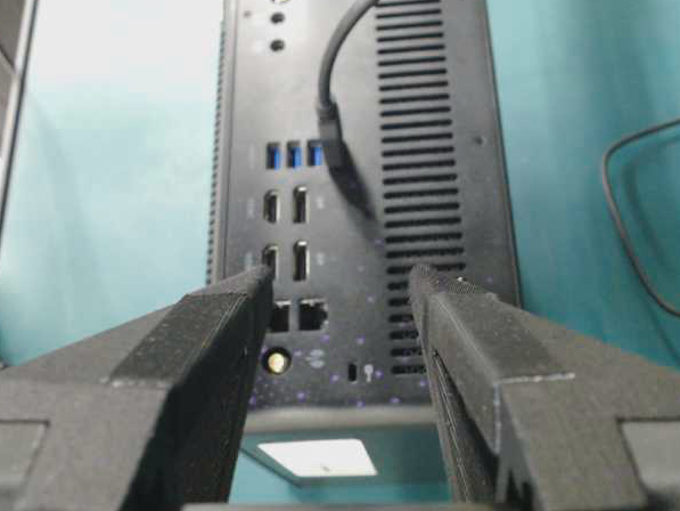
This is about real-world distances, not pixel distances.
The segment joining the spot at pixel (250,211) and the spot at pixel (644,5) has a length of 39.0cm.
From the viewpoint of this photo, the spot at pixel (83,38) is 57.9cm away.
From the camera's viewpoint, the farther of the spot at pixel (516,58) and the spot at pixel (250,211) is the spot at pixel (516,58).
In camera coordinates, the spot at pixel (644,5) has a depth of 53.7cm.
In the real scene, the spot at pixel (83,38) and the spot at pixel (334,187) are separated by 37.7cm, point to point.
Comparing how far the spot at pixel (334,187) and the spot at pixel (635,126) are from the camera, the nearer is the spot at pixel (334,187).
